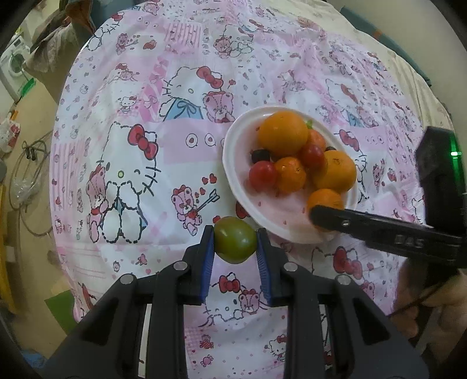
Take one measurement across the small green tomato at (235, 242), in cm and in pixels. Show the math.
Real size ≈ 3.2 cm
Opposite edges: (235, 216), (235, 264)
Size in pixels = 264 − 216 = 48 px
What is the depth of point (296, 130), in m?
0.196
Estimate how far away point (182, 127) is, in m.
0.204
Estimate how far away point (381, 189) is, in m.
0.258
